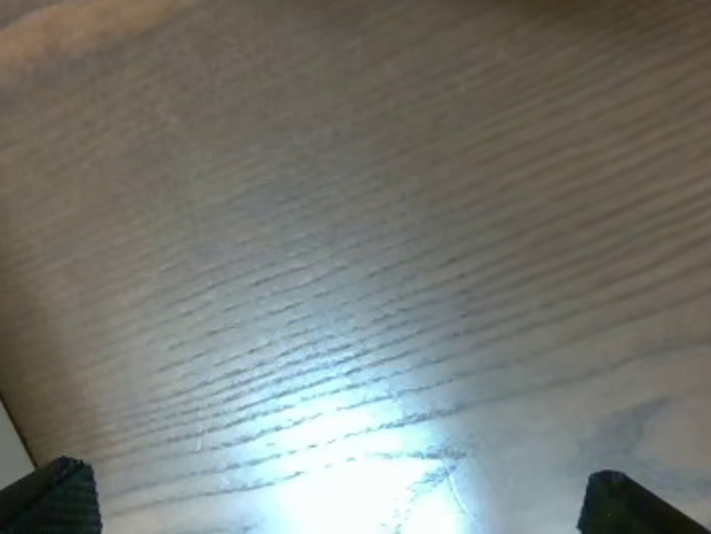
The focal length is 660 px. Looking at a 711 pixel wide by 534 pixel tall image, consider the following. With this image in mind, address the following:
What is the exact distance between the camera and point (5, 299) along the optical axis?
0.771 feet

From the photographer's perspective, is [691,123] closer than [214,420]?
Yes

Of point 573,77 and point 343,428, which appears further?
point 343,428

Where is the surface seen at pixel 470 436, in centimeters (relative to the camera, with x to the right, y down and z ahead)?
(4.1, 6.1, 23.7)

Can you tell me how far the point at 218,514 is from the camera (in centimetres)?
25.0

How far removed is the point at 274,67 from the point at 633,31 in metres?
0.112

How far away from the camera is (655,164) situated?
0.212m

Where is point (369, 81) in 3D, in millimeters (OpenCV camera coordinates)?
(4, -59, 211)

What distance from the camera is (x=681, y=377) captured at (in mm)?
228

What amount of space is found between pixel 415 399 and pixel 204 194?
0.340ft

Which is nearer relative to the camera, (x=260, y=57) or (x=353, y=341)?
(x=260, y=57)

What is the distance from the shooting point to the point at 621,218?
216 millimetres

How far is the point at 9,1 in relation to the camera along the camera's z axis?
21.1cm

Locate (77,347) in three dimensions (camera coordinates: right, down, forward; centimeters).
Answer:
(-10.3, 3.0, 23.8)

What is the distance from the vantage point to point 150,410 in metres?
0.242

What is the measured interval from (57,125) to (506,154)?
0.495 ft

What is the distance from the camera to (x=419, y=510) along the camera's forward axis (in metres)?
0.245

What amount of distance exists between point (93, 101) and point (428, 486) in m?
0.181

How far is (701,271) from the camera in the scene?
8.62 inches

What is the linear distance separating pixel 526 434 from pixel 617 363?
0.040 meters

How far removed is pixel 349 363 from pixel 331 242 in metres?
0.044
